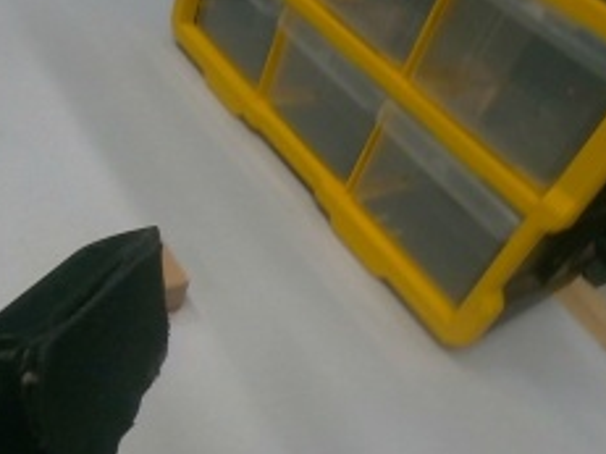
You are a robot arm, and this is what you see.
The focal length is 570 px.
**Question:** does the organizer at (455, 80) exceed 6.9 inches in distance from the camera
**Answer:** Yes.

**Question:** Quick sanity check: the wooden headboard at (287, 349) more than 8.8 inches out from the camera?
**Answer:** This image doesn't seem to have a wooden headboard in it.

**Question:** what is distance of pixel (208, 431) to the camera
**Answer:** 10.6 inches.

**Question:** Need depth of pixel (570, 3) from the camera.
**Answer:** 10.3 inches.

